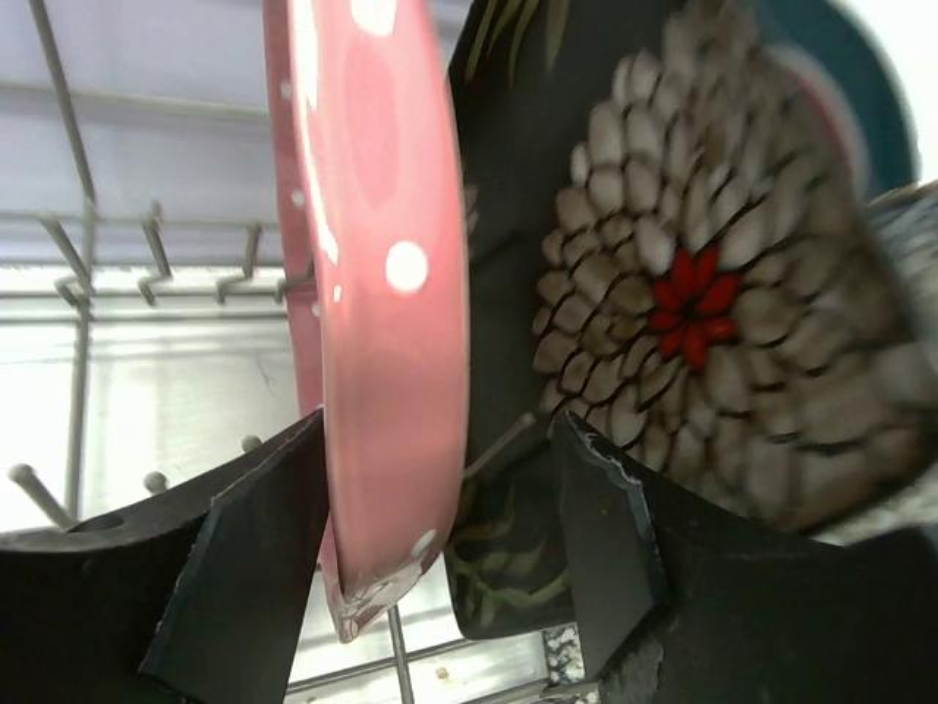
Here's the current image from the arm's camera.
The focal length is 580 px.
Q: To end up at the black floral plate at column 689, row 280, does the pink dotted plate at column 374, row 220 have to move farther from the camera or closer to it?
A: farther
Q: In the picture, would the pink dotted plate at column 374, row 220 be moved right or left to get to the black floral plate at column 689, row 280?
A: right
